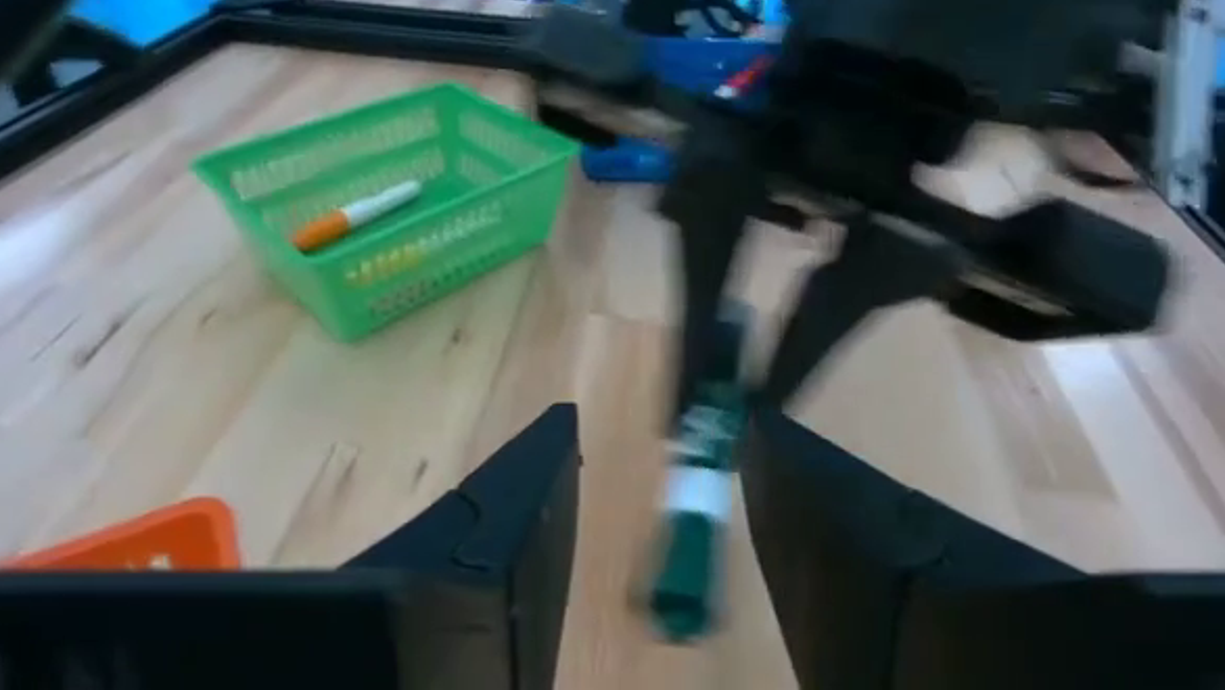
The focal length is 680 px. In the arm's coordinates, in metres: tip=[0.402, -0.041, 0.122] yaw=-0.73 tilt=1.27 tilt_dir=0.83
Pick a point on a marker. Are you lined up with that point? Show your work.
Marker: pixel (692, 500)
Spot straight below the gripper: (646, 612)
Error right in the picture: about 0.012 m
Error up in the picture: about 0.028 m
Picture right, in the arm's axes = (cos(yaw), sin(yaw)) = (cos(-0.73), sin(-0.73)) = (0.745, -0.667)
Picture up, in the arm's axes = (-sin(yaw), cos(yaw)) = (0.667, 0.745)
Move = error right * picture right + error up * picture up = 0.012 * (0.745, -0.667) + 0.028 * (0.667, 0.745) = (0.028, 0.013) m
Target = tip + move = (0.402, -0.041) + (0.028, 0.013) = (0.430, -0.028) m
Length of the move = sqrt(0.028^2 + 0.013^2) = 0.031 m
Lined up (within 0.02 m)? 0.031 >= 0.02, so no
